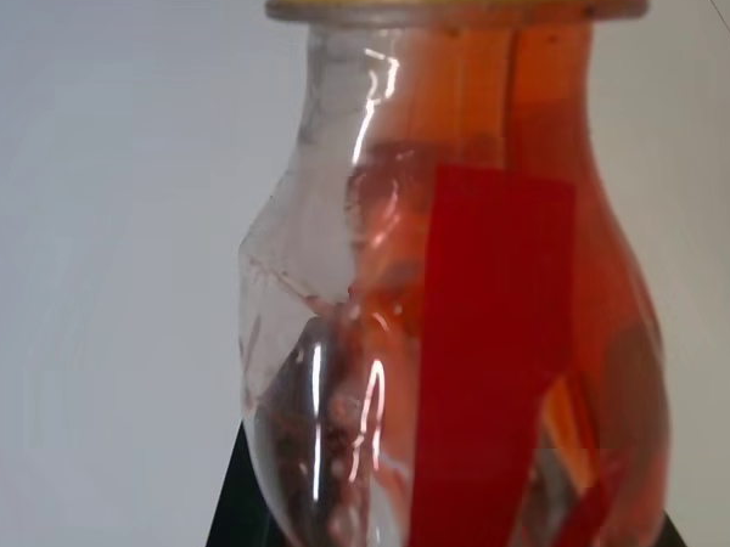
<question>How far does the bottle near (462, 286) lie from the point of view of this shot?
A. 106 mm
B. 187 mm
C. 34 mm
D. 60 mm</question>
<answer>B</answer>
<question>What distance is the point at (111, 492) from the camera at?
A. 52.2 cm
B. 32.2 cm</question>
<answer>B</answer>
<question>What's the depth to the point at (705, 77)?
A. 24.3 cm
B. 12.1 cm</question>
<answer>A</answer>
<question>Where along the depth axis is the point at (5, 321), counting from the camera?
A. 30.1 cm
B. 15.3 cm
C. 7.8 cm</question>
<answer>A</answer>
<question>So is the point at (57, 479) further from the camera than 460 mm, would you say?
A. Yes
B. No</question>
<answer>B</answer>
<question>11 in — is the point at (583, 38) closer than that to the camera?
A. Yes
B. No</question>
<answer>A</answer>
